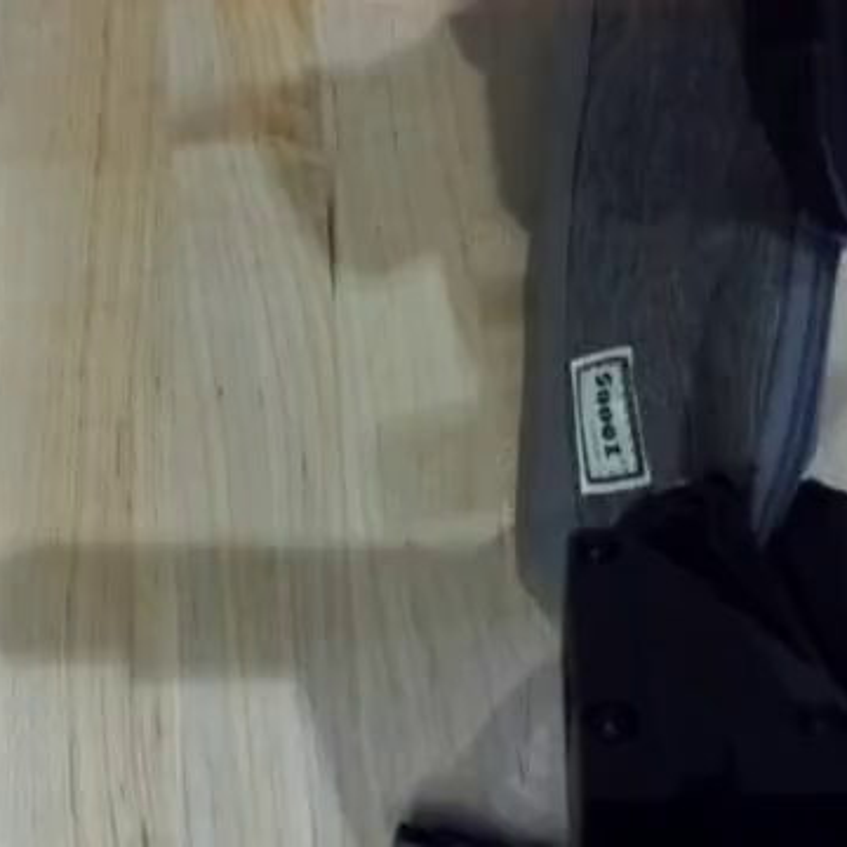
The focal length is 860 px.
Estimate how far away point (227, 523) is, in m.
0.237
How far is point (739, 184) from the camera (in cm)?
21.2
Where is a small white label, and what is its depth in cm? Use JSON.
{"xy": [605, 419], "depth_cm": 22.9}
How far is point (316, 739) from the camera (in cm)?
23.0
